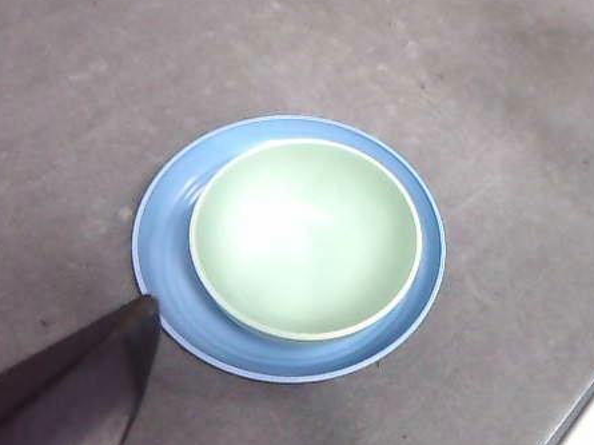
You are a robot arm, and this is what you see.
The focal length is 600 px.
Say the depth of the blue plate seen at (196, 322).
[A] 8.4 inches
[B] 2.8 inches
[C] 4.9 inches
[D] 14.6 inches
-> D
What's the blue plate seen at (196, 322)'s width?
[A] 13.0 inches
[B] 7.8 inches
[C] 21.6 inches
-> B
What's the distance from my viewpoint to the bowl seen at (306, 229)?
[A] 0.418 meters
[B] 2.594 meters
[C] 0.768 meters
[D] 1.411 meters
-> A
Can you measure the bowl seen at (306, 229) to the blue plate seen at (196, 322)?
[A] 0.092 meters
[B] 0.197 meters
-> A
